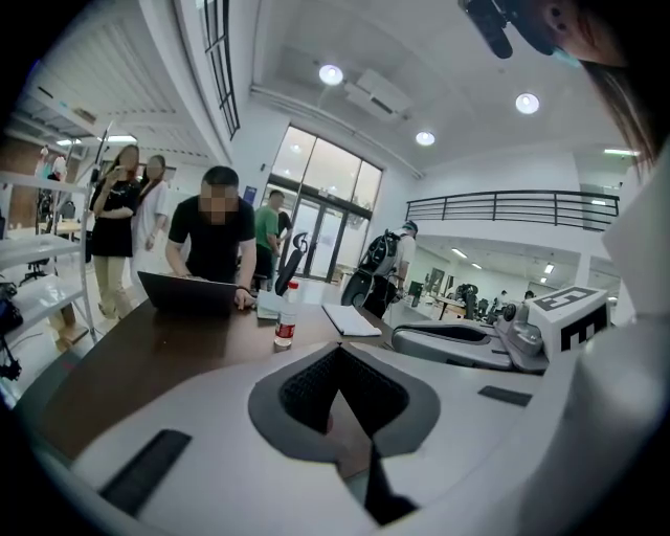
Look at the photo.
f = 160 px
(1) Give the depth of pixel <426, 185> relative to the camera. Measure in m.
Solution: The camera is 4.660 metres from pixel <426, 185>.
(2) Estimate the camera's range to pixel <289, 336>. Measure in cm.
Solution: Pixel <289, 336> sits about 48.5 centimetres away.
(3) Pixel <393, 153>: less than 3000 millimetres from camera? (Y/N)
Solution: N
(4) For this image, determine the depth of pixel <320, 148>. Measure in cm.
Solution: Roughly 401.6 centimetres.
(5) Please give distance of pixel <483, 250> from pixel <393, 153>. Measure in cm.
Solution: Just about 391.7 centimetres.
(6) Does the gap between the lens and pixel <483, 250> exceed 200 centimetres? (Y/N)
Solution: Y
